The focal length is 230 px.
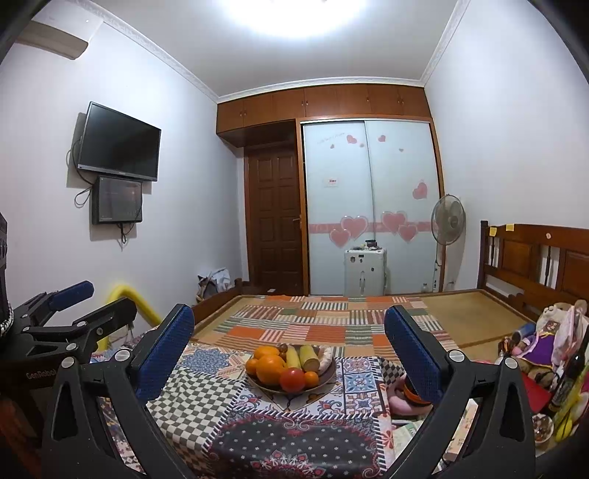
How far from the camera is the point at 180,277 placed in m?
1.897

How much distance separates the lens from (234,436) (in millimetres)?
258

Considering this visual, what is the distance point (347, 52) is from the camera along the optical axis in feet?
5.174

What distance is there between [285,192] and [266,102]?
1215 millimetres

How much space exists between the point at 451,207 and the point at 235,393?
1.974 metres

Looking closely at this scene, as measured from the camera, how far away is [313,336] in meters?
1.000

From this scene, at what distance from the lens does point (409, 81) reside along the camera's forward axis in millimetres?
1874

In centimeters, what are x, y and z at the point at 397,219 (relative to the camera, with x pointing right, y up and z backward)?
(112.1, 26.3, -214.7)

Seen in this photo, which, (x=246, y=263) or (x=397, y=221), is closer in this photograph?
(x=397, y=221)

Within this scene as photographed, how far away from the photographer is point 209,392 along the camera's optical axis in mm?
373

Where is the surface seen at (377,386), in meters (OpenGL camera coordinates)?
(0.181, -0.286, -0.368)

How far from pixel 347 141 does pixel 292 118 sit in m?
0.664

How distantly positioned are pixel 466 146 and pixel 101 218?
2.729 meters

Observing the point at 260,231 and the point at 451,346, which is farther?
the point at 260,231

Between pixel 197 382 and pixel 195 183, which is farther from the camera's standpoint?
pixel 195 183

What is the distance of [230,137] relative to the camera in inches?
106.23

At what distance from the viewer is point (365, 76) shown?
6.506ft
